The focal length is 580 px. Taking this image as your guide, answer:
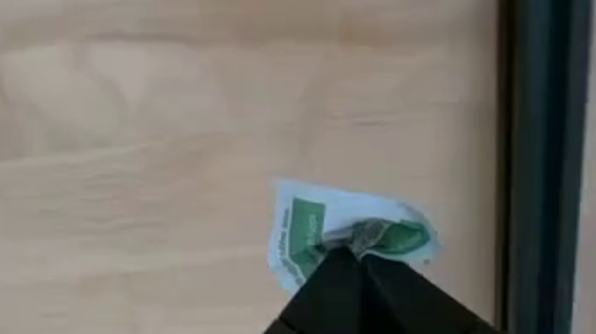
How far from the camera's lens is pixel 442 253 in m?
0.205

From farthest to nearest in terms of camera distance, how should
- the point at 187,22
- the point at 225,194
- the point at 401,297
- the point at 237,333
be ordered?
the point at 237,333, the point at 225,194, the point at 187,22, the point at 401,297

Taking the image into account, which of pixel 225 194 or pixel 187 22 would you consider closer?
pixel 187 22

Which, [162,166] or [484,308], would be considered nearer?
[162,166]

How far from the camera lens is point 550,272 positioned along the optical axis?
196 millimetres

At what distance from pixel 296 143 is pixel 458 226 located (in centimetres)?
6.5

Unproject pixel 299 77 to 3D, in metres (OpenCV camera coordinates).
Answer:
(0.001, -0.028, 0.180)

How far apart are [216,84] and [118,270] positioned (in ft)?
0.248

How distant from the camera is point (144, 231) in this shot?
0.643 feet

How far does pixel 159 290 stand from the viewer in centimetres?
20.5

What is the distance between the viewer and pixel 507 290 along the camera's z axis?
0.211m

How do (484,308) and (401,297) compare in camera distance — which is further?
(484,308)

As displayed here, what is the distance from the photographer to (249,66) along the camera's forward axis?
177mm

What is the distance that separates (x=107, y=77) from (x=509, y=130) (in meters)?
0.128

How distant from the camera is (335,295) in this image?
0.267 feet

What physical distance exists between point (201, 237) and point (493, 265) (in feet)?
0.342

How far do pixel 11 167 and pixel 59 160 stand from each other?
1.6cm

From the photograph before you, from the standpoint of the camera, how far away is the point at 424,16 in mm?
175

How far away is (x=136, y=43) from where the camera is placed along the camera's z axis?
173 millimetres

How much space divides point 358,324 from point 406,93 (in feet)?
0.395

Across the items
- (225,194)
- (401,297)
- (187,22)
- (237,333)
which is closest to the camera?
(401,297)

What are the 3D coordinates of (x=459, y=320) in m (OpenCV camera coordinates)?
(0.021, 0.020, 0.074)

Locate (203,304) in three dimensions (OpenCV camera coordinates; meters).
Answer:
(-0.034, 0.050, 0.208)
